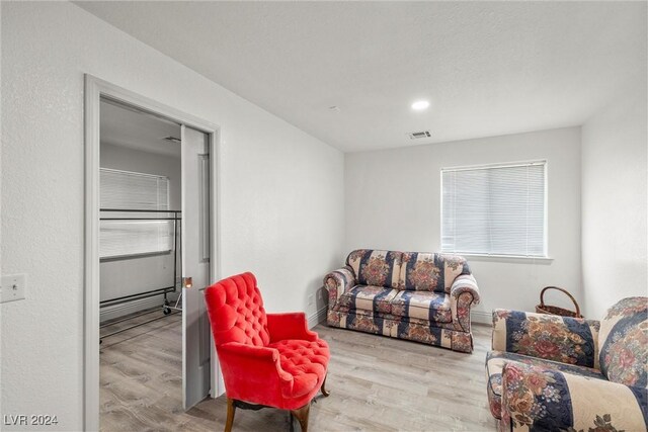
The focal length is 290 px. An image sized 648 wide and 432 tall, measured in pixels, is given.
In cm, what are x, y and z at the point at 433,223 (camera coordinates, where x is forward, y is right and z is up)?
(412, 158, -10)

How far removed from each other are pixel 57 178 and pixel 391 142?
358 centimetres

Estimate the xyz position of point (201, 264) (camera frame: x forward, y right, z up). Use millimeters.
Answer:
(2258, -963, -384)

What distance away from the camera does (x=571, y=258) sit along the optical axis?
342 centimetres

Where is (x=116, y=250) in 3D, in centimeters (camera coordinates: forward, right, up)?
(400, -290, -48)

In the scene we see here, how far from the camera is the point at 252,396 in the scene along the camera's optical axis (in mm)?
1761

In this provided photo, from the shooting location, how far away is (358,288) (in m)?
3.84

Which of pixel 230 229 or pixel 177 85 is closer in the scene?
pixel 177 85

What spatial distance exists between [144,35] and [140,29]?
57mm

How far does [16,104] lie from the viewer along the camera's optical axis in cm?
126

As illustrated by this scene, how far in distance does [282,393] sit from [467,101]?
110 inches

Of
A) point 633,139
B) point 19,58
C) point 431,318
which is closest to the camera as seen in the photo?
point 19,58

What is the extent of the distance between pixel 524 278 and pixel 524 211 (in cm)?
85

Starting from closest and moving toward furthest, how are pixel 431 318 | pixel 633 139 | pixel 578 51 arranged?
pixel 578 51, pixel 633 139, pixel 431 318

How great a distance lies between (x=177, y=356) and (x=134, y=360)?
396 millimetres

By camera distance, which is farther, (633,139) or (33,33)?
(633,139)

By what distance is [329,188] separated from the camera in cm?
426

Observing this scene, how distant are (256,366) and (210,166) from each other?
1.51 metres

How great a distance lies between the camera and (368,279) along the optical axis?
4020 millimetres

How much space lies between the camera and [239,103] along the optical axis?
2547mm

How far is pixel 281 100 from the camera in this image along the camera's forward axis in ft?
8.64

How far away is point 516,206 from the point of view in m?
3.73
